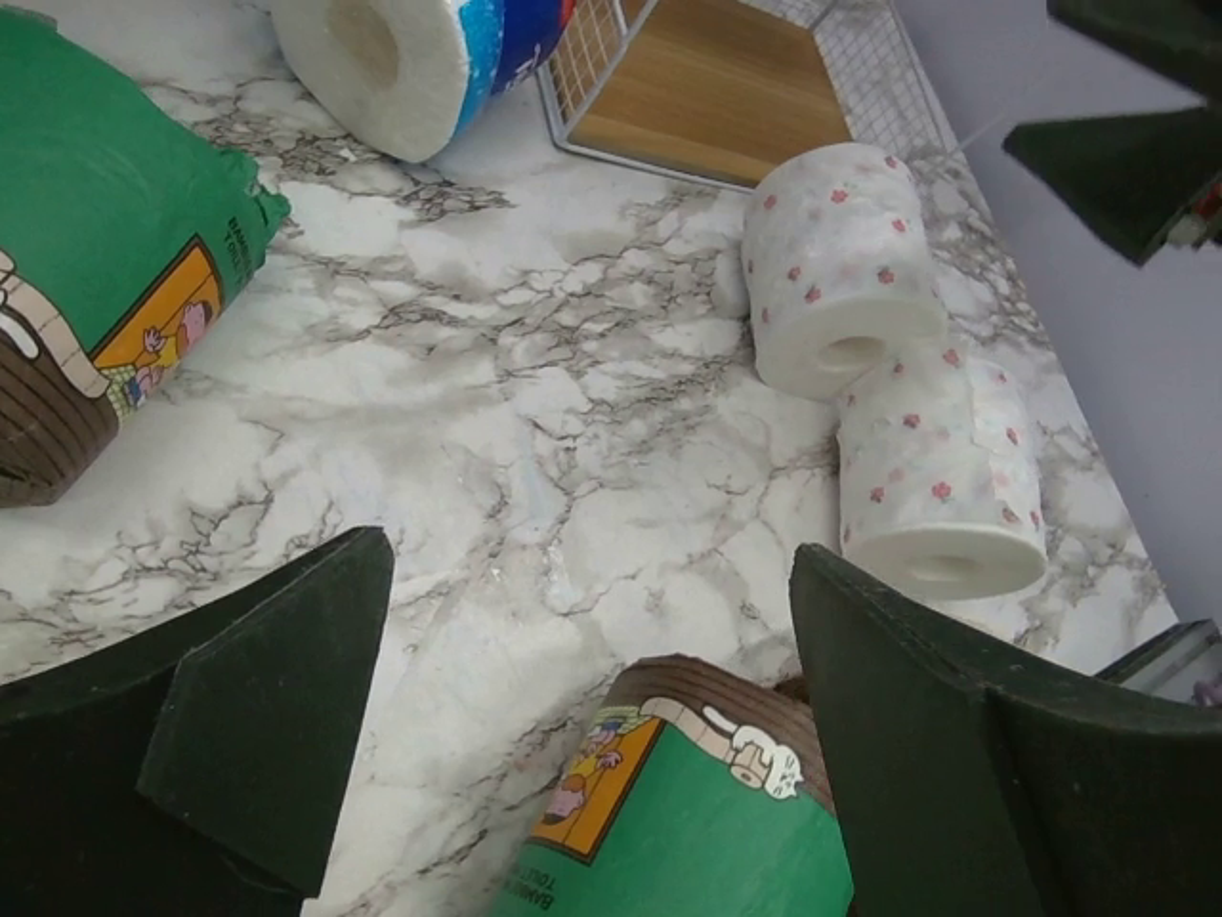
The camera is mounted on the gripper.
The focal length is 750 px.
**Question:** What's the range from the camera to the white roll at (x=940, y=472)? Roughly is fine. Say it as you would aloud.
**Answer:** four hundred millimetres

**Question:** real length of the white roll at (x=940, y=472)? Roughly is fine. Say it as you would aloud.
**Answer:** one hundred fifty-two millimetres

